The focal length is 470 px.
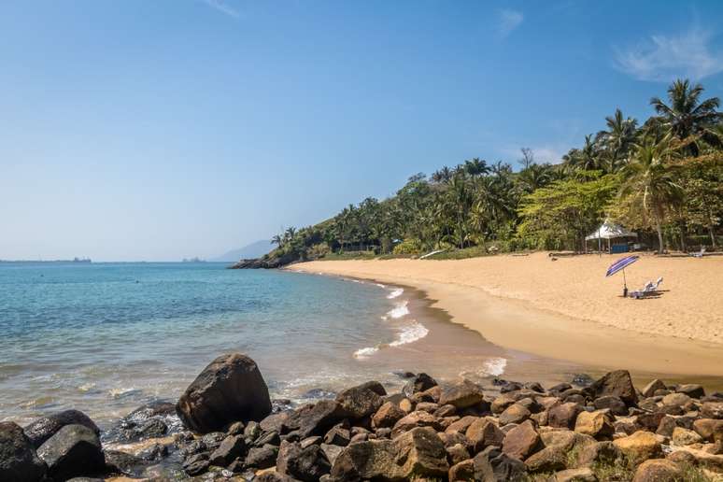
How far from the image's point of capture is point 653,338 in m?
15.5

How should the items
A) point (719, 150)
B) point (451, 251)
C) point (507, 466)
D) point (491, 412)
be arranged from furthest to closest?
point (451, 251)
point (719, 150)
point (491, 412)
point (507, 466)

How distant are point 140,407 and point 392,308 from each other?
2034 centimetres

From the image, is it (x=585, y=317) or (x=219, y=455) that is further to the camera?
(x=585, y=317)

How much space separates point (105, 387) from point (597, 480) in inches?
468

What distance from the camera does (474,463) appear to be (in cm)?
604

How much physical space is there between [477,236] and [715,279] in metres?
52.9

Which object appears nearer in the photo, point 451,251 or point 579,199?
point 579,199

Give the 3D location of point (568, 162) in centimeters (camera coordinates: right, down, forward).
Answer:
(3305, -1261, 7512)

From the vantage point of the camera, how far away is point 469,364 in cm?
1391

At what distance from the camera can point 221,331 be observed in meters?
22.3

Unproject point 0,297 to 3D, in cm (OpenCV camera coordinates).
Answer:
(-3670, 574, 4781)

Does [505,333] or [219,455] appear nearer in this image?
[219,455]

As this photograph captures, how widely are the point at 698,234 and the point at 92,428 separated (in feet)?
158

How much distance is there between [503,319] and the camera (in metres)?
21.4

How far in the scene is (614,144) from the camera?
6562cm

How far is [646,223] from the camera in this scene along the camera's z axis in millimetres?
36312

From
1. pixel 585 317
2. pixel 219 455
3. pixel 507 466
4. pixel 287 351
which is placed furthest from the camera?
pixel 585 317

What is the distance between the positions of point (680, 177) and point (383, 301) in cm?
2631

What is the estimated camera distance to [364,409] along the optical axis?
8469mm

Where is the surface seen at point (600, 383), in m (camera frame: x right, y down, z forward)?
(4.76, 2.84, 9.39)

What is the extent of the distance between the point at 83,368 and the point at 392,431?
37.7 ft

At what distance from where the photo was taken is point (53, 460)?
22.6ft
